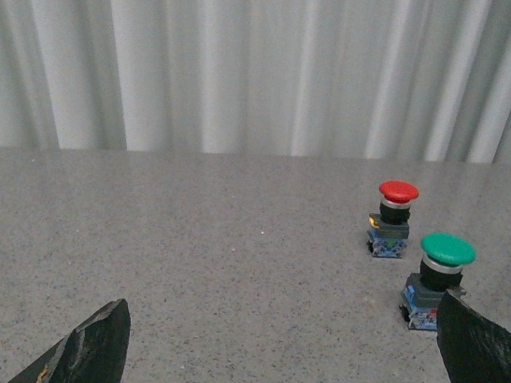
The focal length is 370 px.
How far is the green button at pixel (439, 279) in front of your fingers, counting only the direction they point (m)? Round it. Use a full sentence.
For the fingertips to be even with the green button at pixel (439, 279), the arm must advance 0.14 m.
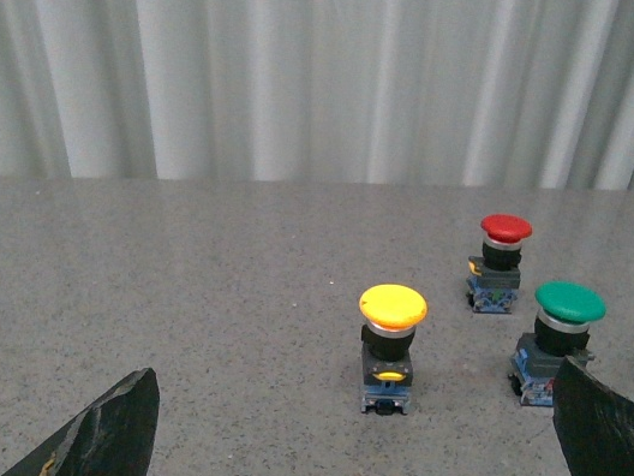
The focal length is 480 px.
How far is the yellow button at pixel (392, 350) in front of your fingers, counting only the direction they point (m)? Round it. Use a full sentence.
For the fingertips to be even with the yellow button at pixel (392, 350), the arm must advance 0.14 m.
